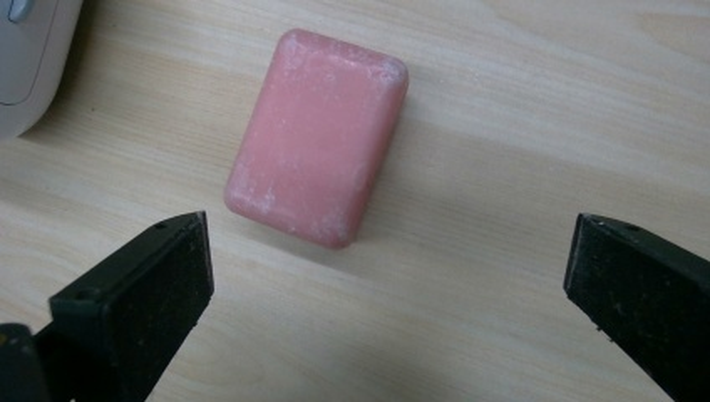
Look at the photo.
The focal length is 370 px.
Exceeds 7 cm in width: the pink soap bar? Write 1 for yes and 0 for no. Answer: 0
Camera-to-pink soap bar range? Answer: 13.4 cm.
What's the biggest dimension of the pink soap bar? Answer: 7.4 cm.
